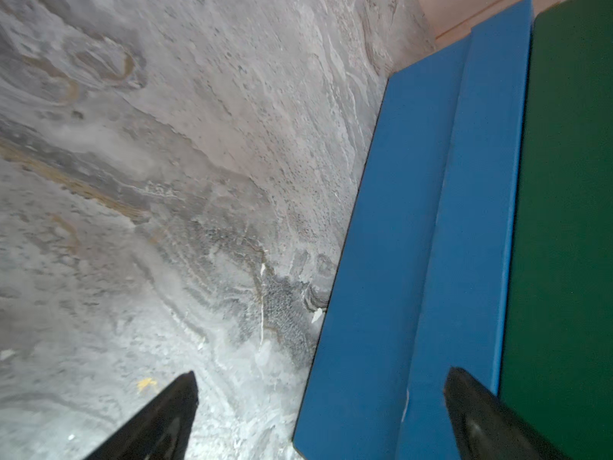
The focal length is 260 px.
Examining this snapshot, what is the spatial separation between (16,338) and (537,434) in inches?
6.89

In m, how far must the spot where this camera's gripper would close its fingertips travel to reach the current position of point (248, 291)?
0.084

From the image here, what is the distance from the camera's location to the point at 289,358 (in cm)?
18.5

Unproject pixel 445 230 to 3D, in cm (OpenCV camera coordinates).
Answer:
(8.9, 0.0, 15.9)

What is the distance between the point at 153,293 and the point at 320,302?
0.383 ft

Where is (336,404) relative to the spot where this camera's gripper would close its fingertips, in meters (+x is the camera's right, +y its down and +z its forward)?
(0.014, 0.058, 0.077)

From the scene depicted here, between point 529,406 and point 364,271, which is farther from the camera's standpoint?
point 364,271

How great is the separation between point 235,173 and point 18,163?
0.087 meters

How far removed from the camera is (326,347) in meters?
0.195

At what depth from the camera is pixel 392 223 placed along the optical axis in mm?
194

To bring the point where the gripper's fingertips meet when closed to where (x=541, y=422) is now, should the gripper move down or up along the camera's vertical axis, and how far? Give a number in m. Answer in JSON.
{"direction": "down", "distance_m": 0.025}

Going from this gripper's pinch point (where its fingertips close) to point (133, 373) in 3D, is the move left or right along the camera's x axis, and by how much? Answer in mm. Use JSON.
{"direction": "left", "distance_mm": 88}

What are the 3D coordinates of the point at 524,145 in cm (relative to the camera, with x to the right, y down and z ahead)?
(13.2, -4.8, 14.8)

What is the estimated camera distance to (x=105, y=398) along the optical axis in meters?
0.120

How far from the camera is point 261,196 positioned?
0.561 feet

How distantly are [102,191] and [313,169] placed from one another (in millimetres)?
127

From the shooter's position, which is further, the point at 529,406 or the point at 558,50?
the point at 558,50

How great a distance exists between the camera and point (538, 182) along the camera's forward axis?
0.136 m

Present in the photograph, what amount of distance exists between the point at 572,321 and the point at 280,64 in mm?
214

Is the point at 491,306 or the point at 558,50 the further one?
the point at 558,50

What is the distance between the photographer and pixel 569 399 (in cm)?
10.0

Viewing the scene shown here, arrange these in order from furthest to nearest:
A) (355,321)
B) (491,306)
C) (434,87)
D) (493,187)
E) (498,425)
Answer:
(434,87) → (355,321) → (493,187) → (491,306) → (498,425)

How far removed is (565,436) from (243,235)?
0.577 feet

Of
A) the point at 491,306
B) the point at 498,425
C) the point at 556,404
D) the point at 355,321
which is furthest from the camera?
the point at 355,321

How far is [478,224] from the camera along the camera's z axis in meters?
0.147

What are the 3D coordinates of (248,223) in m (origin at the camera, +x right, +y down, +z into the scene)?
(-0.036, -0.004, 0.165)

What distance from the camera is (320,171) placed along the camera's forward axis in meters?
0.205
